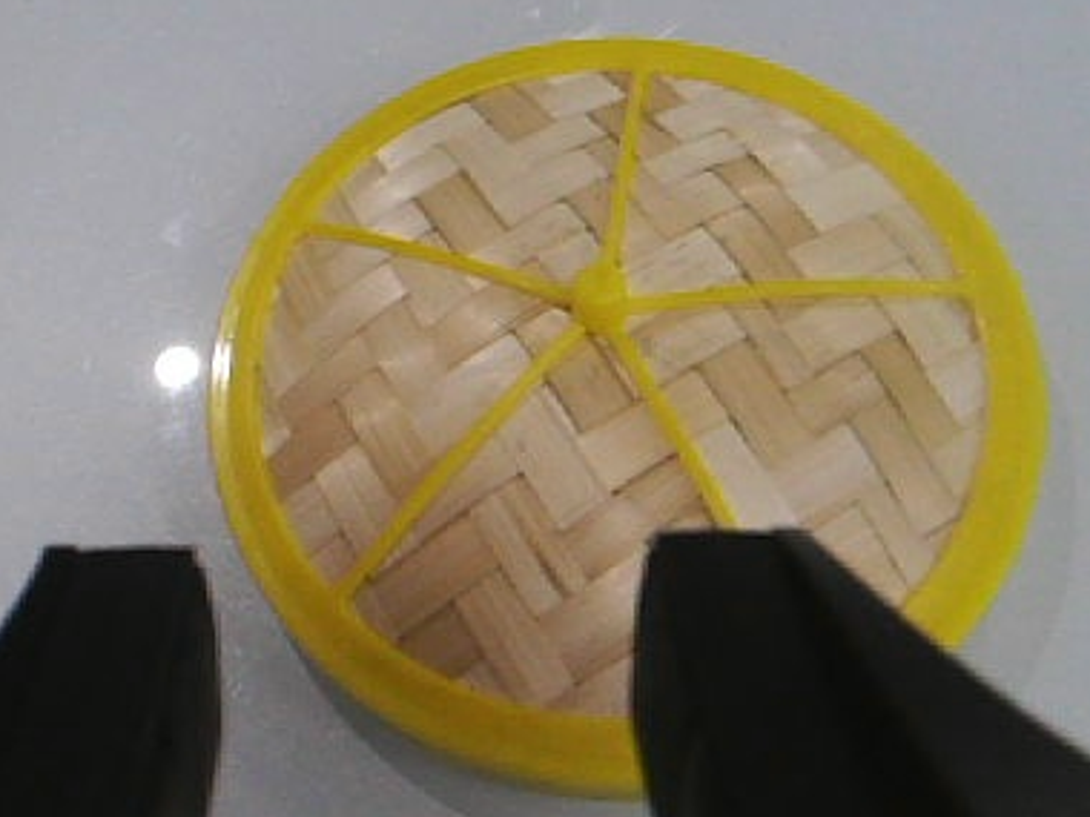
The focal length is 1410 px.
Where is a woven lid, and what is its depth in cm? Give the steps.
Pixel: (609, 293)
Edge pixels: (254, 563), (984, 227)
Span in pixels = sqrt((984 - 254)^2 + (563 - 227)^2) = 804 px
Physical span ≈ 21.8 cm
Distance = focal length * physical span / span in pixels = 1410 * 21.8 / 804 = 38.2 cm
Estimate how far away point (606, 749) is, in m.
0.33
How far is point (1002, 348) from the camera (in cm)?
36.9
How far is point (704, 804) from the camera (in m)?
0.09
